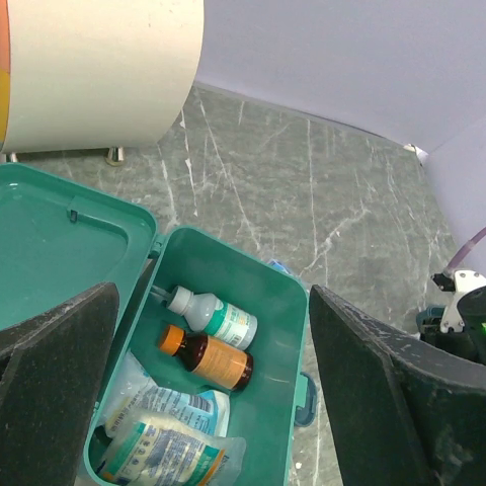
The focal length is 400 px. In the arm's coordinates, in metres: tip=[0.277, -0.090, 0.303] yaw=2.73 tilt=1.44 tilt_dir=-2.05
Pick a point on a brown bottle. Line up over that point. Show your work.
Brown bottle: pixel (216, 361)
Where the gripper would land: (85, 409)
Error right in the picture ≈ 0.114 m
Error up in the picture ≈ 0.050 m
Picture right, in the arm's axes = (cos(yaw), sin(yaw)) = (cos(2.73), sin(2.73)) = (-0.916, 0.400)
Picture up, in the arm's axes = (-sin(yaw), cos(yaw)) = (-0.400, -0.916)
Move = error right × picture right + error up × picture up = 0.114 × (-0.916, 0.400) + 0.050 × (-0.400, -0.916) = (-0.124, 0.000) m
New position = tip + move = (0.277, -0.090) + (-0.124, 0.000) = (0.153, -0.090) m
Distance to move = √((-0.124)² + 0.000²) = 0.124 m
Lined up to begin with (within 0.02 m)? 0.124 ≥ 0.02, so no
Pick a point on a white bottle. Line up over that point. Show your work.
White bottle: pixel (212, 316)
Where the gripper would land: (85, 409)
Error right in the picture ≈ 0.106 m
Error up in the picture ≈ 0.097 m
Picture right, in the arm's axes = (cos(yaw), sin(yaw)) = (cos(2.73), sin(2.73)) = (-0.916, 0.400)
Picture up, in the arm's axes = (-sin(yaw), cos(yaw)) = (-0.400, -0.916)
Move = error right × picture right + error up × picture up = 0.106 × (-0.916, 0.400) + 0.097 × (-0.400, -0.916) = (-0.136, -0.046) m
New position = tip + move = (0.277, -0.090) + (-0.136, -0.046) = (0.141, -0.136) m
Distance to move = √((-0.136)² + (-0.046)²) = 0.144 m
Lined up to begin with (within 0.02 m)? 0.144 ≥ 0.02, so no
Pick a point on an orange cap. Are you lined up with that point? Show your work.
Orange cap: pixel (171, 339)
Where the gripper would land: (85, 409)
Error right in the picture ≈ 0.065 m
Error up in the picture ≈ 0.068 m
Picture right, in the arm's axes = (cos(yaw), sin(yaw)) = (cos(2.73), sin(2.73)) = (-0.916, 0.400)
Picture up, in the arm's axes = (-sin(yaw), cos(yaw)) = (-0.400, -0.916)
Move = error right × picture right + error up × picture up = 0.065 × (-0.916, 0.400) + 0.068 × (-0.400, -0.916) = (-0.087, -0.036) m
New position = tip + move = (0.277, -0.090) + (-0.087, -0.036) = (0.190, -0.126) m
Distance to move = √((-0.087)² + (-0.036)²) = 0.094 m
Lined up (within 0.02 m)? 0.094 ≥ 0.02, so no
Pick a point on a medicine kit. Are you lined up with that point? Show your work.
Medicine kit: pixel (33, 237)
Where the gripper would land: (85, 409)
Error right in the picture ≈ -0.082 m
Error up in the picture ≈ 0.121 m
Picture right, in the arm's axes = (cos(yaw), sin(yaw)) = (cos(2.73), sin(2.73)) = (-0.916, 0.400)
Picture up, in the arm's axes = (-sin(yaw), cos(yaw)) = (-0.400, -0.916)
Move = error right × picture right + error up × picture up = -0.082 × (-0.916, 0.400) + 0.121 × (-0.400, -0.916) = (0.027, -0.144) m
New position = tip + move = (0.277, -0.090) + (0.027, -0.144) = (0.304, -0.234) m
Distance to move = √(0.027² + (-0.144)²) = 0.147 m
Lined up (within 0.02 m)? 0.147 ≥ 0.02, so no
